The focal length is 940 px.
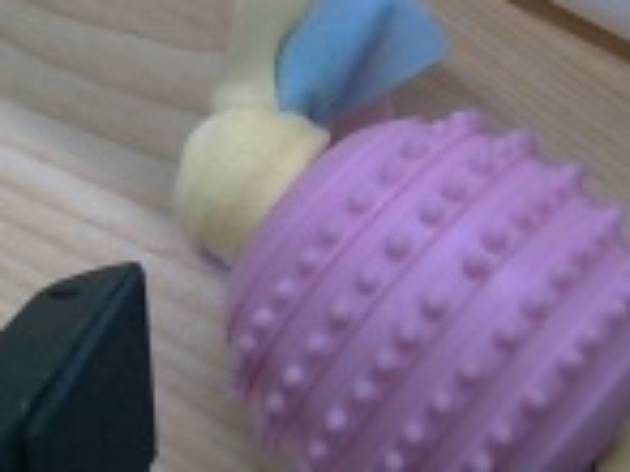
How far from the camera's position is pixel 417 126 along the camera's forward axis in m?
0.102

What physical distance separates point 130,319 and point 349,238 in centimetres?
2.6

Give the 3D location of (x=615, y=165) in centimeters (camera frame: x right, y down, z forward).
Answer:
(5.5, -1.3, 16.8)

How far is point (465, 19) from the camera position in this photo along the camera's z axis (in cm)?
18.4

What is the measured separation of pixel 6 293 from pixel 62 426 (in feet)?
0.315

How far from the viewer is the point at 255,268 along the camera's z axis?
0.099 metres

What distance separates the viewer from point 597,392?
4.24 inches

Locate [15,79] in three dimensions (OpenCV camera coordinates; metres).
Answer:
(-0.057, -0.030, 0.184)

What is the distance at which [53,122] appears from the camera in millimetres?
179

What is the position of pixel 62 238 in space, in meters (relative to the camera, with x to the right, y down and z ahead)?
(-0.045, 0.001, 0.168)

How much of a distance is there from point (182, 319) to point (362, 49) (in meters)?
0.055

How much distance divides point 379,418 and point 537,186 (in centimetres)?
3.4

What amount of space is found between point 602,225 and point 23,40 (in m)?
0.133

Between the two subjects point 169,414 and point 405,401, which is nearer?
point 405,401

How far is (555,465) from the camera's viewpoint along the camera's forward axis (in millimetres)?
108

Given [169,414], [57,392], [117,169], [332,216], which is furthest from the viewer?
[117,169]

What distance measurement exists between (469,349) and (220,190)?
0.122ft

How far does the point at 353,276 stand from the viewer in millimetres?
112

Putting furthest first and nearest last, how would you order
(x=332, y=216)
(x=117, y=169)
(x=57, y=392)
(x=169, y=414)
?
(x=117, y=169) → (x=169, y=414) → (x=332, y=216) → (x=57, y=392)

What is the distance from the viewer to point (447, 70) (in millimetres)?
179

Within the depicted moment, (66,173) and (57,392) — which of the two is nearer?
(57,392)

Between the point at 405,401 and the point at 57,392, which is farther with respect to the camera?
the point at 405,401

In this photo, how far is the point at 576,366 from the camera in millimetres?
105
